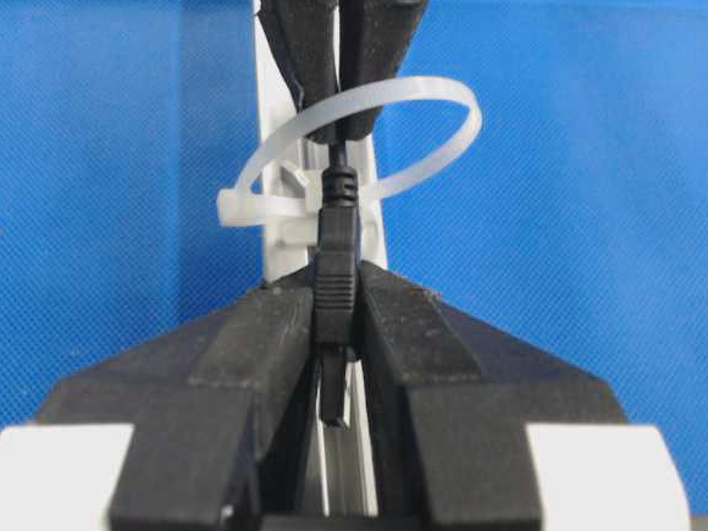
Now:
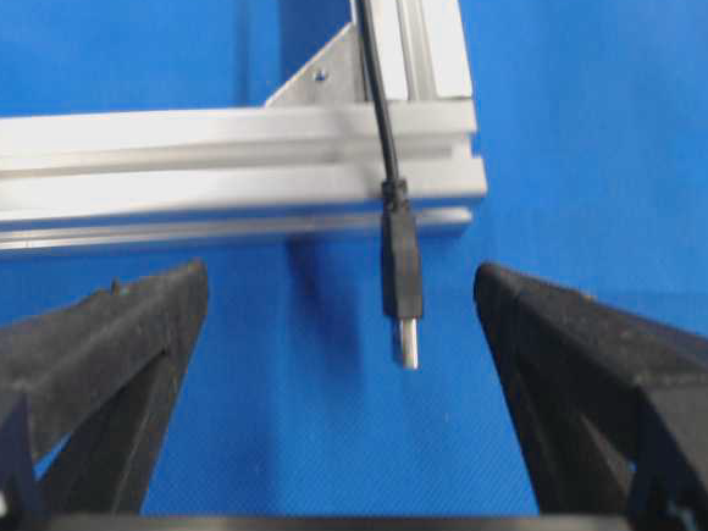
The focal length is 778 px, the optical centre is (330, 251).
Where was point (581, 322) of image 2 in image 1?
on the gripper
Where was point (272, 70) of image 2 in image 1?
out of view
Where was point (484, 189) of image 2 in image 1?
out of view
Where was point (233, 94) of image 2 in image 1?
out of view
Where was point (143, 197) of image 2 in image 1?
out of view
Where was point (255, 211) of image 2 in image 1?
out of view
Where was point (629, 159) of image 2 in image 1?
out of view
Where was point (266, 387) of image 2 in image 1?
out of view
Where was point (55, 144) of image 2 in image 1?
out of view
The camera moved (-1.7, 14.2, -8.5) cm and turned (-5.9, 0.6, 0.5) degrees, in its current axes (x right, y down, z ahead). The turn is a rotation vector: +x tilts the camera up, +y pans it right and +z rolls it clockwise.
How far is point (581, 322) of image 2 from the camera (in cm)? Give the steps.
In image 1: it moves with the camera, so can't triangulate
Depth: about 10.9 cm
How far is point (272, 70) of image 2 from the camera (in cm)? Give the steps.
In image 1: out of view, so can't triangulate
Depth: about 25.3 cm
